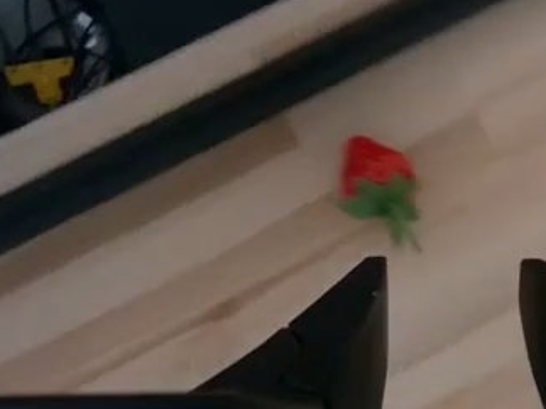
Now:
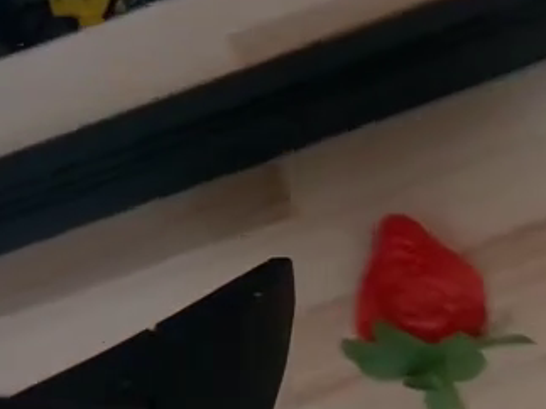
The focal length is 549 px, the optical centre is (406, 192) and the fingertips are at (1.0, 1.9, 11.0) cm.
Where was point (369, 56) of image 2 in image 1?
[333, 48]
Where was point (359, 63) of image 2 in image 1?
[328, 53]
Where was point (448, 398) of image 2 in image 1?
[400, 225]
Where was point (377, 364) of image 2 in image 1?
[359, 208]
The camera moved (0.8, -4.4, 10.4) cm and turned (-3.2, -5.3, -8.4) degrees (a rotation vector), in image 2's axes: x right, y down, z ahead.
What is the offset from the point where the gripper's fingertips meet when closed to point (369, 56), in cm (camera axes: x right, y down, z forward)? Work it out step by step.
Match in image 1: (333, 48)
Lens distortion: small
With the camera's turn undone = (333, 48) rotated by (3.2, 5.3, 8.4) degrees = (407, 10)
Parallax in y = 10 − 56 = -46 px
Pixels from centre = 10 − 192 = -182 px
Depth = (focal length × move down − pixels from centre × move ahead) ÷ parallax = (549 × (-4.4) − (-182) × 10.4) ÷ (-46) = (-2415.6 − (-1892.8)) ÷ (-46) = -522.8 ÷ (-46) = 11.4 cm
Right of the camera = (x − centre x) × depth ÷ focal length = (369 − 406) × 11.4 ÷ 549 = -0.8 cm
Down from the camera = (y − centre y) × depth ÷ focal length = (56 − 192) × 11.4 ÷ 549 = -2.8 cm
From the fingertips = (right, down, depth) − fingertips = (-0.8, -2.8, 11.4) − (1.0, 1.9, 11.0) = (-1.8, -4.7, 0.4) cm
Would closing now pinch that exact spot? no
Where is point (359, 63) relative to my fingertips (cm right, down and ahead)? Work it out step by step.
Match in image 1: (328, 53)
Lens distortion: small
With the camera's turn undone = (328, 53) rotated by (3.2, 5.3, 8.4) degrees = (402, 15)
Parallax in y = 15 − 63 = -48 px
Pixels from centre = 15 − 192 = -177 px
Depth = (focal length × move down − pixels from centre × move ahead) ÷ parallax = (549 × (-4.4) − (-177) × 10.4) ÷ (-48) = (-2415.6 − (-1840.8)) ÷ (-48) = -574.8 ÷ (-48) = 12.0 cm
Right of the camera = (x − centre x) × depth ÷ focal length = (359 − 406) × 12.0 ÷ 549 = -1.0 cm
Down from the camera = (y − centre y) × depth ÷ focal length = (63 − 192) × 12.0 ÷ 549 = -2.8 cm
From the fingertips = (right, down, depth) − fingertips = (-1.0, -2.8, 12.0) − (1.0, 1.9, 11.0) = (-2.0, -4.7, 1.0) cm
Would closing now pinch that exact spot? no
